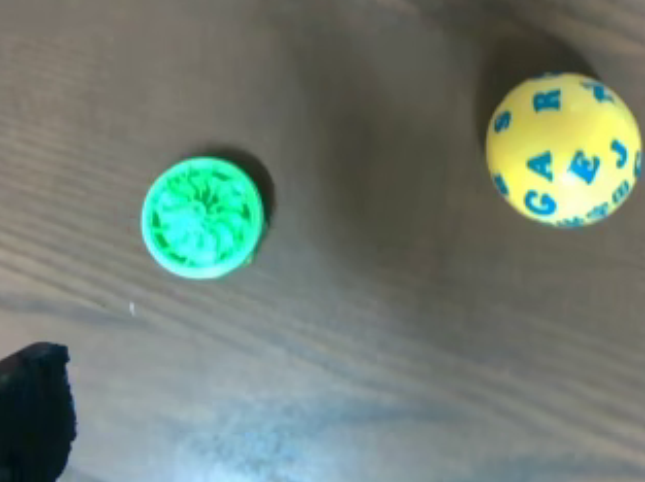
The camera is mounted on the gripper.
Prompt: If I'm looking into the lens and want the yellow lettered ball moved next to the green disc toy, do I move it to my left or right?
A: left
B: right
Response: B: right

Prompt: Nudge the green disc toy a little rightward in the picture: are the yellow lettered ball and the green disc toy then further apart or closer together?
A: closer together
B: further apart
Response: A: closer together

Prompt: Suppose you tipped the photo onto its side so its top edge faced right. Which of the green disc toy or the yellow lettered ball would sit nearer the left edge?
A: the green disc toy
B: the yellow lettered ball
Response: A: the green disc toy

